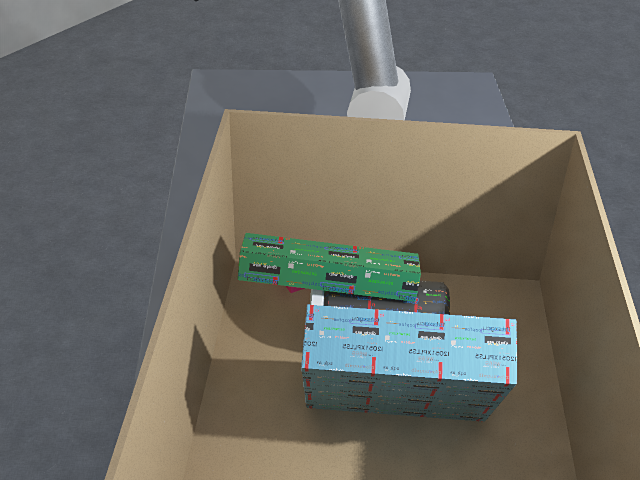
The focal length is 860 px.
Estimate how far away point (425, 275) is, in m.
1.09
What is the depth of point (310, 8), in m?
3.63
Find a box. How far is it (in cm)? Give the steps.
Location: (407, 362)
Edges: (302, 356), (516, 371)
Size in the image = √((516 − 302)² + (371 − 356)²) = 215 px
Actual size ≈ 19.0 cm
Distance from the camera = focal length × actual size / size in the image = 860 × 19.0 / 215 = 76.0 cm
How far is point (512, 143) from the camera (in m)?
0.97
